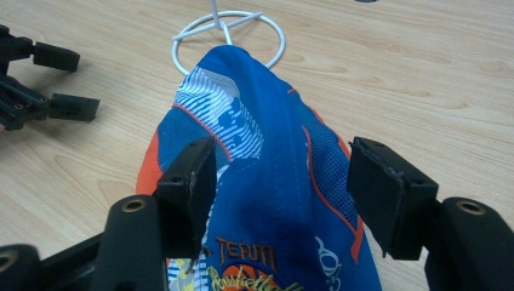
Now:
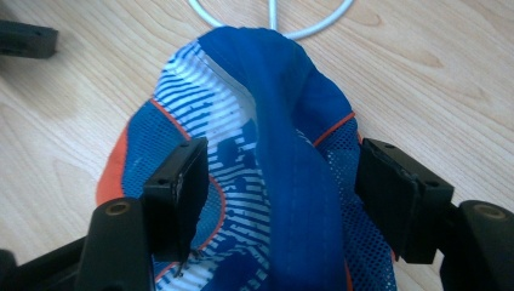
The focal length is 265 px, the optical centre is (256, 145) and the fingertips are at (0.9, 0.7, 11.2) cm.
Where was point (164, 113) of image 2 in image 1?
[184, 110]
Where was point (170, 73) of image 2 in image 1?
[181, 91]
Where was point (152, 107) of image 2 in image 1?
[176, 108]
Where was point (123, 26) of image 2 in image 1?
[140, 94]
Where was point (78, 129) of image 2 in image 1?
[115, 158]
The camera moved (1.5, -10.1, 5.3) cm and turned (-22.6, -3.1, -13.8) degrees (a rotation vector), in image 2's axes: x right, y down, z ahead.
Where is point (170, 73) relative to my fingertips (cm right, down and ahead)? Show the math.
In image 1: (181, 91)
Lens distortion: small
Without the rotation = (181, 91) rotated by (22.6, 3.1, 13.8) degrees = (215, -51)
Disparity in y = -51 − 73 = -124 px
Pixels from centre = -51 − 145 = -196 px
Depth = (focal length × move down − pixels from centre × move ahead) / disparity = (265 × (-10.1) − (-196) × 5.3) / (-124) = (-2676.5 − (-1038.8)) / (-124) = -1637.7 / (-124) = 13.2 cm
Right of the camera = (x − centre x) × depth / focal length = (170 − 256) × 13.2 / 265 = -4.3 cm
Down from the camera = (y − centre y) × depth / focal length = (73 − 145) × 13.2 / 265 = -3.6 cm
Offset = (right, down, depth) − fingertips = (-4.3, -3.6, 13.2) − (0.9, 0.7, 11.2) = (-5.2, -4.3, 2.0) cm
If I closed now, would that point be between the fingertips? no
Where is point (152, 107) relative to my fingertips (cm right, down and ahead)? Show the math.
In image 1: (176, 108)
Lens distortion: small
Without the rotation = (176, 108) rotated by (22.6, 3.1, 13.8) degrees = (206, -29)
Disparity in y = -29 − 107 = -136 px
Pixels from centre = -29 − 145 = -174 px
Depth = (focal length × move down − pixels from centre × move ahead) / disparity = (265 × (-10.1) − (-174) × 5.3) / (-136) = (-2676.5 − (-922.2)) / (-136) = -1754.3 / (-136) = 12.9 cm
Right of the camera = (x − centre x) × depth / focal length = (152 − 256) × 12.9 / 265 = -5.1 cm
Down from the camera = (y − centre y) × depth / focal length = (107 − 145) × 12.9 / 265 = -1.8 cm
Offset = (right, down, depth) − fingertips = (-5.1, -1.8, 12.9) − (0.9, 0.7, 11.2) = (-6.0, -2.5, 1.7) cm
If I closed now, would that point be between the fingertips? no
